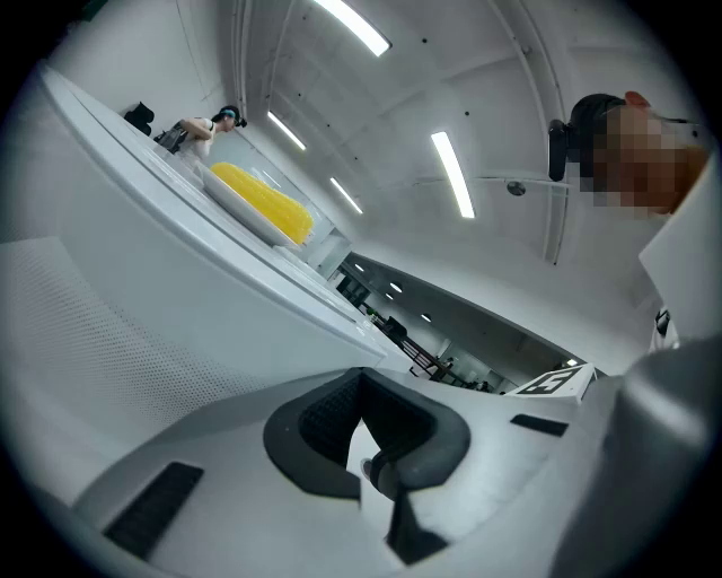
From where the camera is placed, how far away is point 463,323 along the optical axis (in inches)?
189.41

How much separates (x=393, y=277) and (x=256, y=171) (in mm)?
4994

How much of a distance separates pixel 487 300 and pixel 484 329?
303.1 centimetres

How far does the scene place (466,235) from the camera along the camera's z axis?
323.7 cm

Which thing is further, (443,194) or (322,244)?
(322,244)

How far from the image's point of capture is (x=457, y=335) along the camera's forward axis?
4.778 metres

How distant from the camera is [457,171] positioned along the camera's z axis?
154.3 centimetres

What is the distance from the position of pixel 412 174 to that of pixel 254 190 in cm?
395.0

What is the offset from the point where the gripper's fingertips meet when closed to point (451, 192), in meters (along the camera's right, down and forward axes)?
(1.769, -1.835, 2.668)

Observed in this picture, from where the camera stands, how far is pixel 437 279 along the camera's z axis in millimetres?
3320

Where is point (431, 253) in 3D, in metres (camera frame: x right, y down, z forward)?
(1.646, -0.731, 3.642)

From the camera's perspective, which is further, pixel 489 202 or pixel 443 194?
pixel 443 194

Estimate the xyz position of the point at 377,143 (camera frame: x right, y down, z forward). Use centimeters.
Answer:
(39.4, -299.1, 297.1)

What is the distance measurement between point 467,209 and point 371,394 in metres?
2.537

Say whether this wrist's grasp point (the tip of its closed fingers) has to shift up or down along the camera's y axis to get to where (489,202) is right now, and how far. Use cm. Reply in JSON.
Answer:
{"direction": "up", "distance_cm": 147.2}

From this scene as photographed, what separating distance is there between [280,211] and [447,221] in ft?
13.766

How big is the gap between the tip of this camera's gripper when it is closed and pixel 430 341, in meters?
6.367

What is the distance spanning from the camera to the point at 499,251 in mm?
2632

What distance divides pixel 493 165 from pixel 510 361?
222.94 inches

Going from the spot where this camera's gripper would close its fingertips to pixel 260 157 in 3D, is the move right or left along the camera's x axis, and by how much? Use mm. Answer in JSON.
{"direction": "left", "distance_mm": 2715}

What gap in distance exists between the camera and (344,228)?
552.7 centimetres

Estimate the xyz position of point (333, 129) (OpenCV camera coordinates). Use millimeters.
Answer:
(-612, -3800, 3248)

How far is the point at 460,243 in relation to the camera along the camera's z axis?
10.628ft

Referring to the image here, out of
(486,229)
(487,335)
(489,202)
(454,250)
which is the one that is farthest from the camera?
(487,335)

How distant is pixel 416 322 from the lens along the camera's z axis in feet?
18.946

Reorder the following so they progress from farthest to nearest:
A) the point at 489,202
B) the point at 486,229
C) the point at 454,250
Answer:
1. the point at 454,250
2. the point at 486,229
3. the point at 489,202

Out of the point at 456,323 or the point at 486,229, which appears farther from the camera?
the point at 456,323
